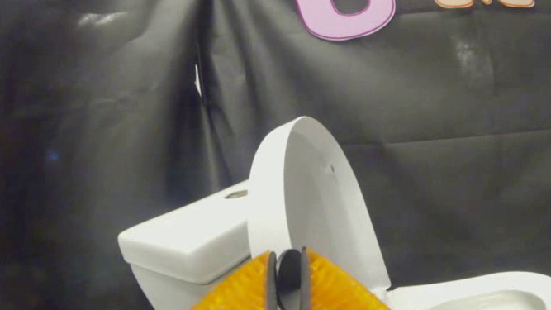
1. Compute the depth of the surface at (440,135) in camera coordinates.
55.6 cm
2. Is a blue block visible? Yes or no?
no
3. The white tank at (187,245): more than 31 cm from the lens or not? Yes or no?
no
